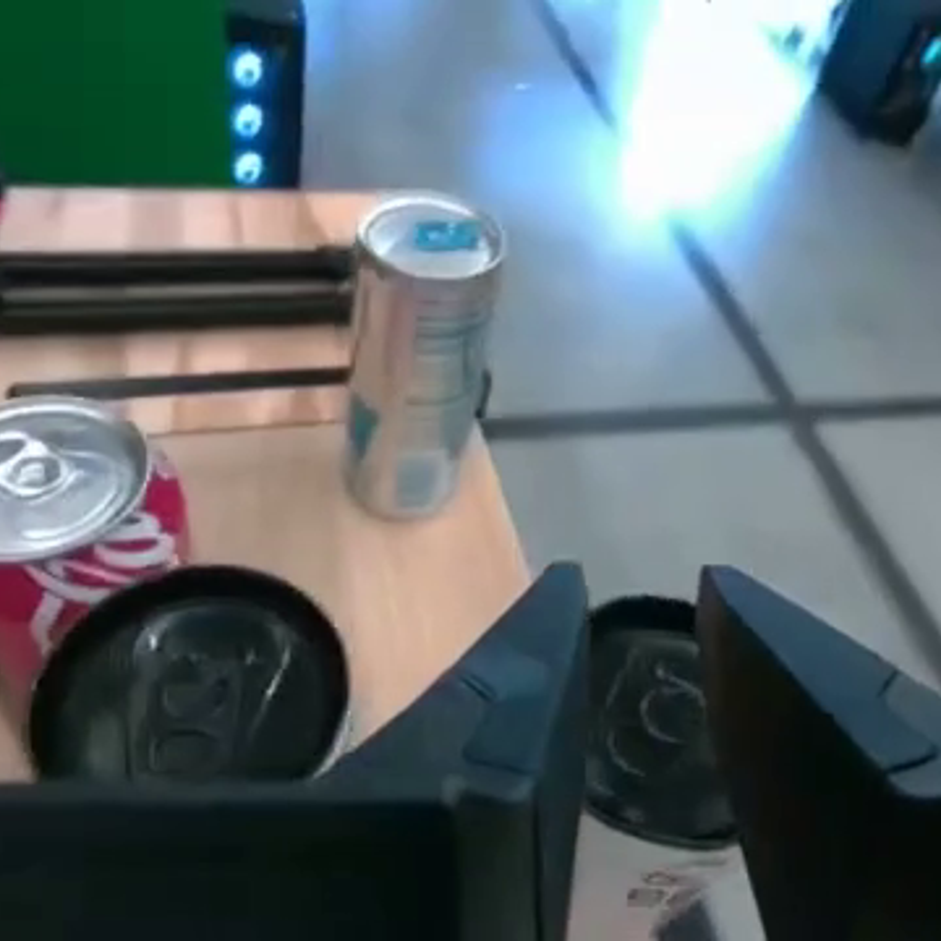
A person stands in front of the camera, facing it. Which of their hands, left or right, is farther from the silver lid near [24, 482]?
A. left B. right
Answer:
A.
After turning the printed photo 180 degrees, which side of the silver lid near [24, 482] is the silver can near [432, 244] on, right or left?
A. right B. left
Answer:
B.
